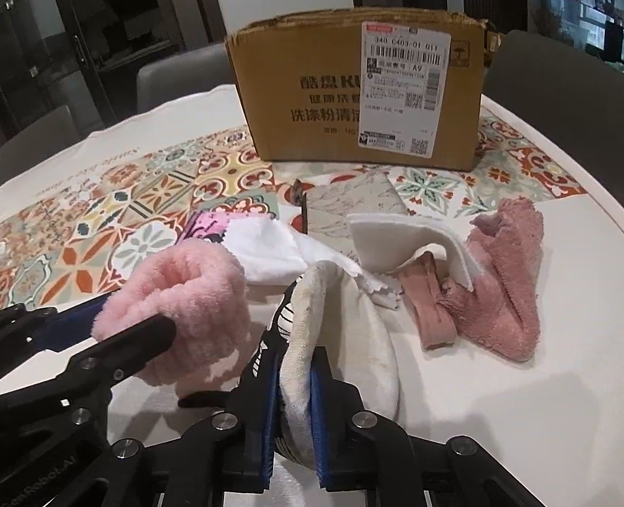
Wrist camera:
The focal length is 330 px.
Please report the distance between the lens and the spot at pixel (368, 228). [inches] 6.5 in
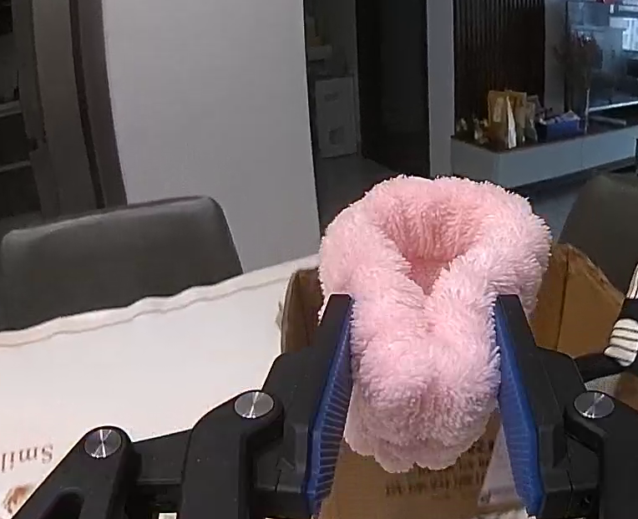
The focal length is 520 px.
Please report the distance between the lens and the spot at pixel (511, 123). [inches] 92.5 in
